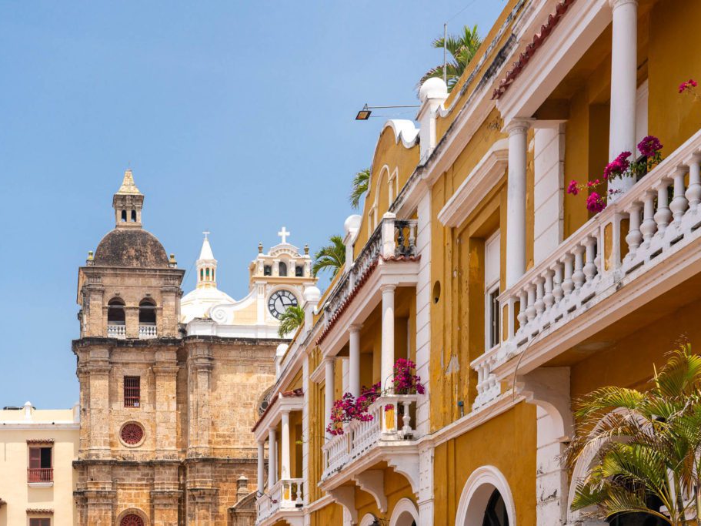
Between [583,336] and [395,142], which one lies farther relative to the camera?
[395,142]

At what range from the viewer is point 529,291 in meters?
12.0

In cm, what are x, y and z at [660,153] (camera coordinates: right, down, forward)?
(241, -85, 1076)

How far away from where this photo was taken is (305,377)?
31588 millimetres

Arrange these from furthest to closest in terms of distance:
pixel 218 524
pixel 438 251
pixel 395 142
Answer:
pixel 218 524
pixel 395 142
pixel 438 251

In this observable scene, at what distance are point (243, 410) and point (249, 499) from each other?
427cm

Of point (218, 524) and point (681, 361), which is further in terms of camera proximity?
point (218, 524)

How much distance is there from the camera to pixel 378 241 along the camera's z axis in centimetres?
2039

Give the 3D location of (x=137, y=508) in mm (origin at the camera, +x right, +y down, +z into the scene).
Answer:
(-9582, 11035, 62553)

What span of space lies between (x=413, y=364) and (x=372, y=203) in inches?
244

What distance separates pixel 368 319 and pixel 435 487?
5.18 m

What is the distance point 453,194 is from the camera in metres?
17.7

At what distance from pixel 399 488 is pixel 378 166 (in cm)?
599

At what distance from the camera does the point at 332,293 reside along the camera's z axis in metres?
26.4

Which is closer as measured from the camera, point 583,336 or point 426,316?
point 583,336

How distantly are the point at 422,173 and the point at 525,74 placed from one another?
6540mm

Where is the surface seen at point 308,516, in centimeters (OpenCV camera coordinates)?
(-91, 554, 3040)

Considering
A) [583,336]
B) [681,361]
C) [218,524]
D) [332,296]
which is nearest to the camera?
[681,361]

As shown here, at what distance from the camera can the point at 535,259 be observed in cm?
1384

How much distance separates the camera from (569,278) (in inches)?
431

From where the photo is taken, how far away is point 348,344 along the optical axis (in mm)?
24470

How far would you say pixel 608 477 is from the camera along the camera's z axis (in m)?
9.17

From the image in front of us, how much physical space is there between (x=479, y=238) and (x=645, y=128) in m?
5.44
